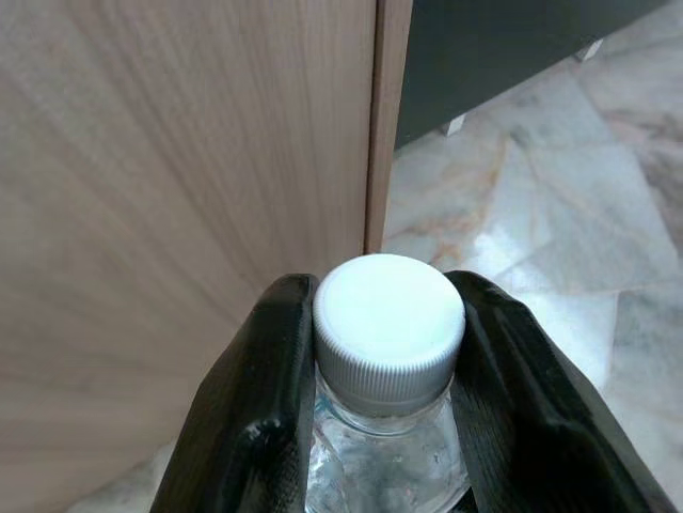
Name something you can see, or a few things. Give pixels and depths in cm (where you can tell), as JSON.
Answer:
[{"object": "white cap", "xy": [390, 314], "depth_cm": 8.0}, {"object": "wooden cabinet", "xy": [183, 160], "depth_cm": 21.0}, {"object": "clear plastic bottle", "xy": [386, 450]}]

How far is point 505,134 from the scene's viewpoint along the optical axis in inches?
37.39

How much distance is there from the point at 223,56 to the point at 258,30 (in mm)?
18

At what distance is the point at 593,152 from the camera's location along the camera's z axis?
0.93 metres

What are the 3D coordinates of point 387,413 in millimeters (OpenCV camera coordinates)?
(8, 30, 81)

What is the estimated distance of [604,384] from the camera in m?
0.75

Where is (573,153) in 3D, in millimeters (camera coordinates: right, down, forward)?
(489, -209, 931)

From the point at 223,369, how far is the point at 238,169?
190 millimetres

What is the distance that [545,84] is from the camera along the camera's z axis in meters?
1.00

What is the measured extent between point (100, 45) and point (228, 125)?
7.0 centimetres

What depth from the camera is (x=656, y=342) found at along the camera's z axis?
2.563ft

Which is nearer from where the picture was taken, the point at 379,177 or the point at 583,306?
the point at 379,177

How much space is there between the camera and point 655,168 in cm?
91.6

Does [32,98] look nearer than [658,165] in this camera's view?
Yes

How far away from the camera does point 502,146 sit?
93.8 cm

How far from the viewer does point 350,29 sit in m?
0.20

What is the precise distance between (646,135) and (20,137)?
1.12 meters

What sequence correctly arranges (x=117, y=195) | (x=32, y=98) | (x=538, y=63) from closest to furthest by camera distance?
(x=32, y=98)
(x=117, y=195)
(x=538, y=63)
